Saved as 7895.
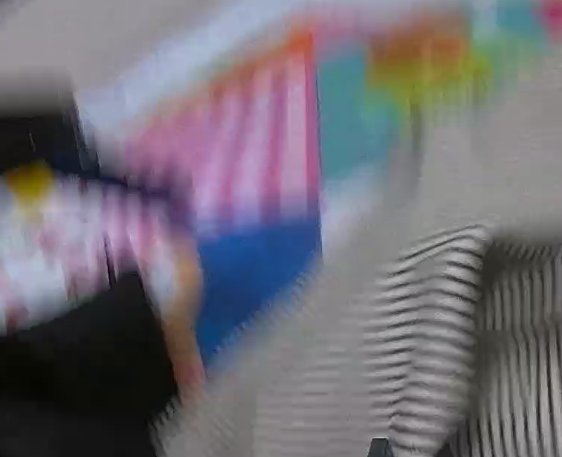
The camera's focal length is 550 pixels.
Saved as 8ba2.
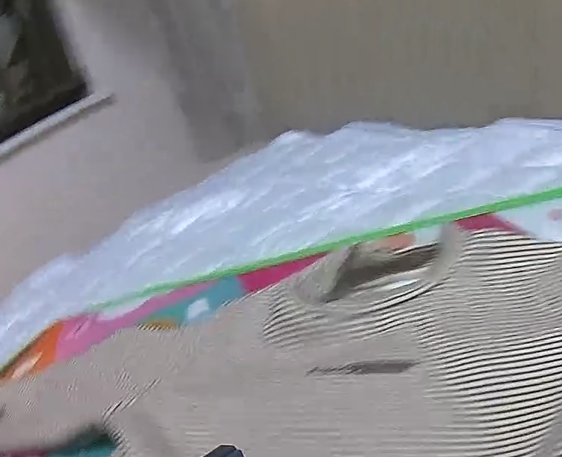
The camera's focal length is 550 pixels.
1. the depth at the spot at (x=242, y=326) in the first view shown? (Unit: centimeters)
about 27.0 cm
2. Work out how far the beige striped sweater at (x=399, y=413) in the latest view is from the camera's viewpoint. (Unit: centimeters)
about 24.9 cm
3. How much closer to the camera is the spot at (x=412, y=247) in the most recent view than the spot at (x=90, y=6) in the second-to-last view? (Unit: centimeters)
93.7 cm
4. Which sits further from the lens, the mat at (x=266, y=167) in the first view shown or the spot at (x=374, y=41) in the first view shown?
the spot at (x=374, y=41) in the first view shown
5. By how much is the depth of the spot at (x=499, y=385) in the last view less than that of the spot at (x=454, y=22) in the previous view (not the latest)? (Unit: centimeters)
16.3 cm
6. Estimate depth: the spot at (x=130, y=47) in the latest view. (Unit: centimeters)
about 200.3 cm
